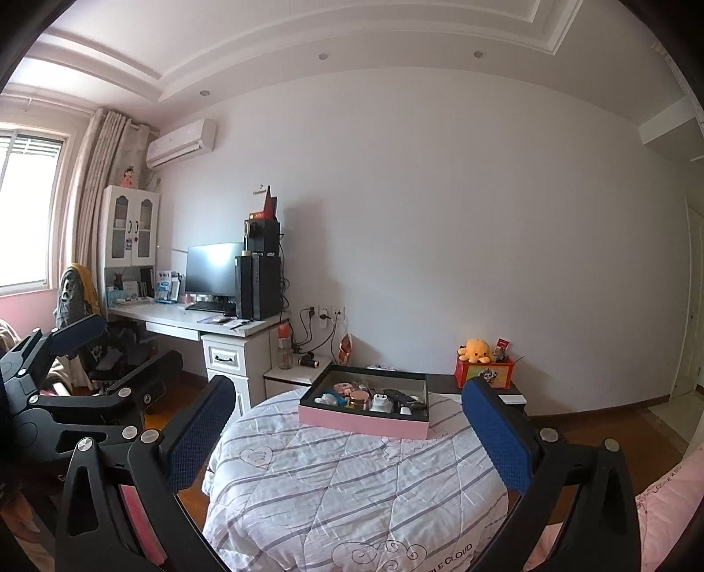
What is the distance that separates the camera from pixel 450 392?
133.3 cm

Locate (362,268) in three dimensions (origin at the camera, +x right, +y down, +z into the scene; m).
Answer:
(0.098, -0.202, 1.627)

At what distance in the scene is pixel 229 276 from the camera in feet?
5.49

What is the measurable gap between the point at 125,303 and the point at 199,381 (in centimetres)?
93.0

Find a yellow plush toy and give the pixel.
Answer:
[475,350]

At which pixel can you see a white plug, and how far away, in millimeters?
[380,402], 563 millimeters

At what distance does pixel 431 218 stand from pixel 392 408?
1249 millimetres

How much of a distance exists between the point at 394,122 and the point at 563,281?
151.8 centimetres

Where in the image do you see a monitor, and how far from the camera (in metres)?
[212, 268], 1.703 metres

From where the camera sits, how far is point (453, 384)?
1.42 meters

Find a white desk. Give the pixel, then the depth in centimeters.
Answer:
(198, 318), 145.2 centimeters

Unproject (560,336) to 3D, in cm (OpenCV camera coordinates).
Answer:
(140.8, 23.1, 137.0)

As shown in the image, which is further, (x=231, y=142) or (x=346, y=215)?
(x=231, y=142)

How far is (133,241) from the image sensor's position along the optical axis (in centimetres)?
178.0

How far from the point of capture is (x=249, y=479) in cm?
35.0

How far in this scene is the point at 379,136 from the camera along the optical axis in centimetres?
152.2

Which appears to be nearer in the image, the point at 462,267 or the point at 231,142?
the point at 462,267

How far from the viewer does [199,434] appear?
8.0cm

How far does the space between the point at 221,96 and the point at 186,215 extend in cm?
112.8

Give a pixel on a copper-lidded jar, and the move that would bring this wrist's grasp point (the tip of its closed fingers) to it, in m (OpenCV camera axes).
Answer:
[359,399], offset (0.028, 0.178, 0.442)

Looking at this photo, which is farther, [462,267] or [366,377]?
[462,267]

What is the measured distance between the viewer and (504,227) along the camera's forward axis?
1408 millimetres

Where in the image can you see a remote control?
(403, 397)
